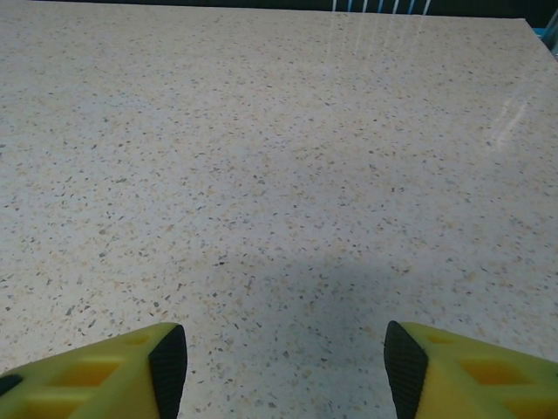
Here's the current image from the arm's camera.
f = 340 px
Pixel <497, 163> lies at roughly 10.3 inches from the camera.
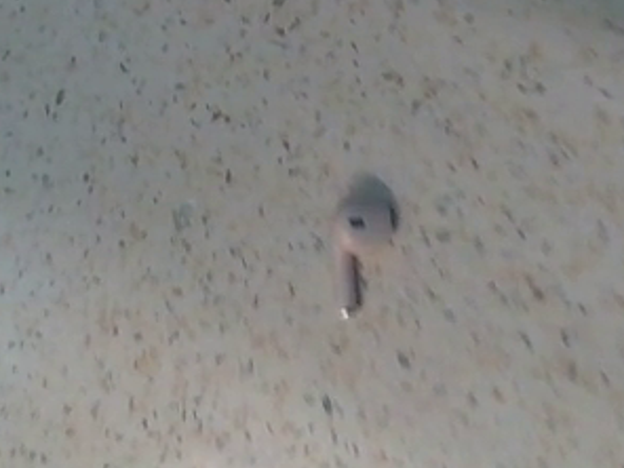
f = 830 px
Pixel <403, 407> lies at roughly 8.8 inches from the camera.
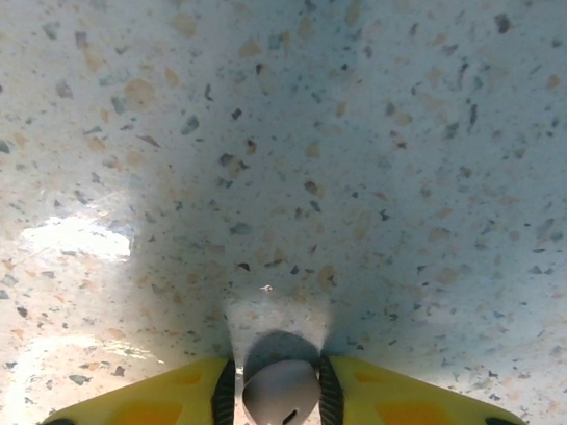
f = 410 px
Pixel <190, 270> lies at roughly 3.1 inches from the camera.
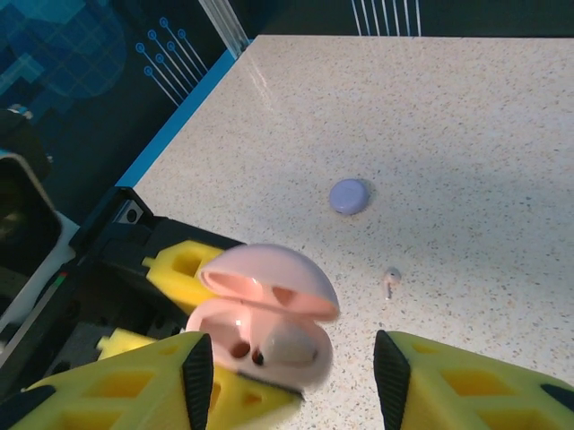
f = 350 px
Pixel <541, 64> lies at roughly 17.7 inches from the camera.
